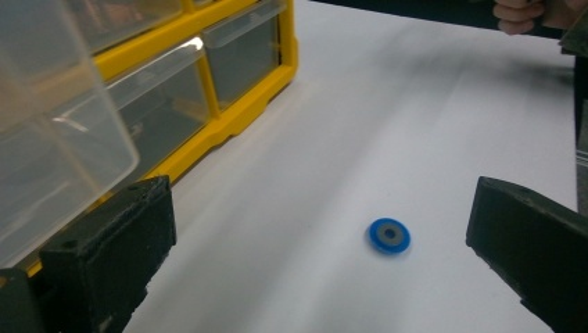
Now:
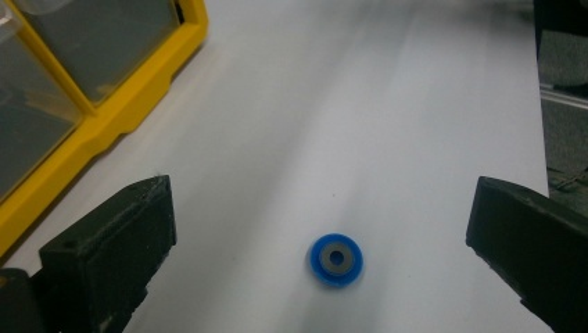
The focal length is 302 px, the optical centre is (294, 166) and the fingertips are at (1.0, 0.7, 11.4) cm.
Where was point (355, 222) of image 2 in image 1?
[405, 213]
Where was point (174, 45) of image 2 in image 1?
[272, 79]
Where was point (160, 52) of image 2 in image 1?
[263, 82]
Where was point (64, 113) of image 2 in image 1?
[199, 115]
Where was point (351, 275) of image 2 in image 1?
[401, 246]
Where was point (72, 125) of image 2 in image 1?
[202, 124]
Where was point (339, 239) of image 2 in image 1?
[392, 222]
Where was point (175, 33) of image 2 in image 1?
[274, 71]
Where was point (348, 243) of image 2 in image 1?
[399, 225]
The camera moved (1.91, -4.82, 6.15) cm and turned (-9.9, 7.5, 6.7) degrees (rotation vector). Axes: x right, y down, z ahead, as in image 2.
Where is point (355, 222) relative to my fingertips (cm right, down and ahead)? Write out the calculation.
In image 1: (405, 213)
Lens distortion: small
Without the rotation = (405, 213) rotated by (9.9, -7.5, -6.7) degrees = (363, 149)
Disparity in y = 149 − 222 = -73 px
Pixels from centre = 149 − 166 = -17 px
Depth = (focal length × move down − pixels from centre × move ahead) ÷ disparity = (302 × (-4.82) − (-17) × 6.15) ÷ (-73) = (-1455.64 − (-104.55)) ÷ (-73) = -1351.09 ÷ (-73) = 18.5 cm
Right of the camera = (x − centre x) × depth ÷ focal length = (355 − 294) × 18.5 ÷ 302 = 3.7 cm
Down from the camera = (y − centre y) × depth ÷ focal length = (222 − 166) × 18.5 ÷ 302 = 3.4 cm
Offset = (right, down, depth) − fingertips = (3.7, 3.4, 18.5) − (1.0, 0.7, 11.4) = (2.7, 2.7, 7.1) cm
Between the fingers? no
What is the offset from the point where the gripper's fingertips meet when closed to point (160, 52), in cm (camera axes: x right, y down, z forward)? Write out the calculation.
In image 1: (263, 82)
Lens distortion: small
Without the rotation = (263, 82) rotated by (9.9, -7.5, -6.7) degrees = (205, 26)
Disparity in x = 205 − 160 = 45 px
Pixels from centre = 205 − 294 = -89 px
Depth = (focal length × move right − pixels from centre × move ahead) ÷ disparity = (302 × 1.91 − (-89) × 6.15) ÷ 45 = (576.82 − (-547.35)) ÷ 45 = 1124.17 ÷ 45 = 25.0 cm
Right of the camera = (x − centre x) × depth ÷ focal length = (160 − 294) × 25.0 ÷ 302 = -11.1 cm
Down from the camera = (y − centre y) × depth ÷ focal length = (52 − 166) × 25.0 ÷ 302 = -9.4 cm
Offset = (right, down, depth) − fingertips = (-11.1, -9.4, 25.0) − (1.0, 0.7, 11.4) = (-12.1, -10.1, 13.6) cm
Between the fingers? no
